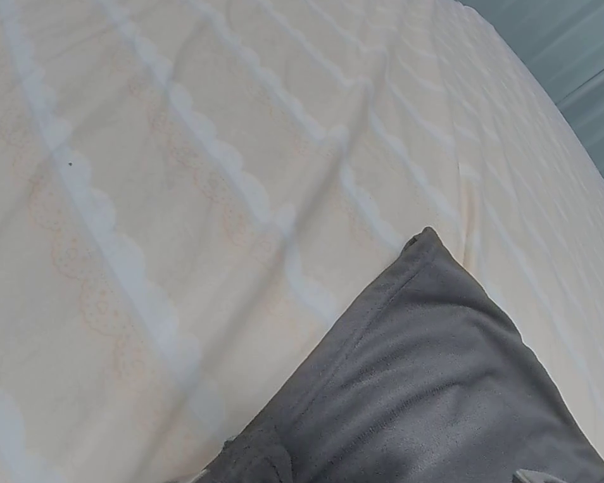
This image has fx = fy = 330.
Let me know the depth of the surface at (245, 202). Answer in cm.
18.4
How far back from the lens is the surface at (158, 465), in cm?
10.5
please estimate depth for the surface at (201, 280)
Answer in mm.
152
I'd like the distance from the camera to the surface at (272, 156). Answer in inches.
8.3
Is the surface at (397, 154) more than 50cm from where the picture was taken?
No.
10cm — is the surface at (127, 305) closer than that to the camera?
No.
